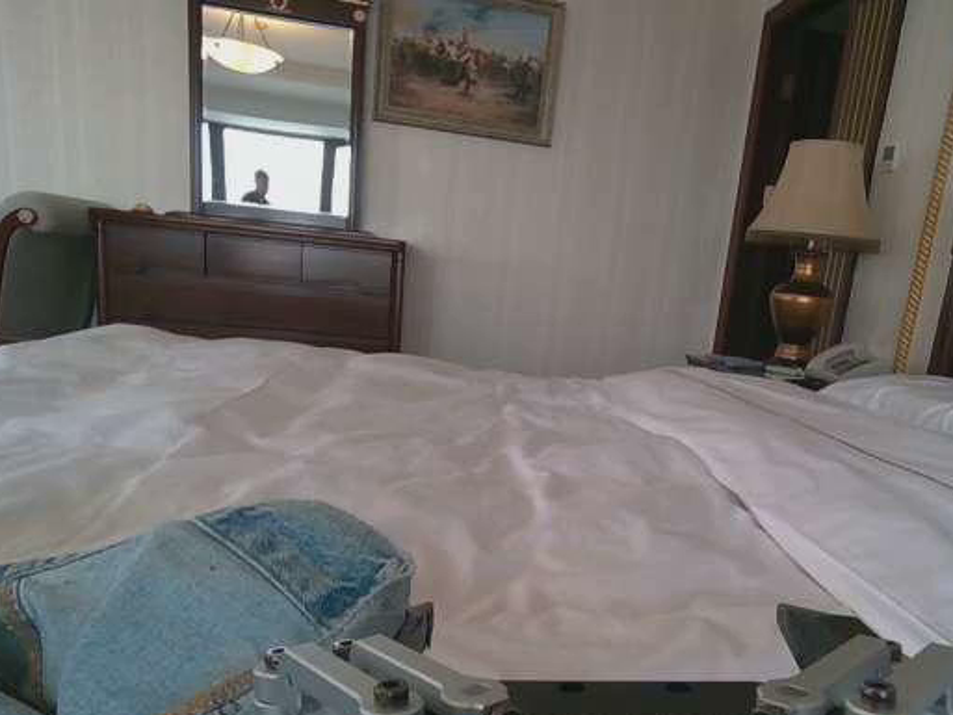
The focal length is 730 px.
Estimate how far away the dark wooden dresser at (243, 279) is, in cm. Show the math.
Physical span ≈ 110.1 cm
Edge pixels: (99, 266), (401, 294)
Span in pixels = √((401 - 99)² + (294 - 266)²) = 303 px
Depth = focal length · physical span / span in pixels = 730 · 110.1 / 303 = 265.3 cm
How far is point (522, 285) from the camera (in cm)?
344.1
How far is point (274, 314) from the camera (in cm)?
283.2
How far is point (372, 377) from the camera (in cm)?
128.7
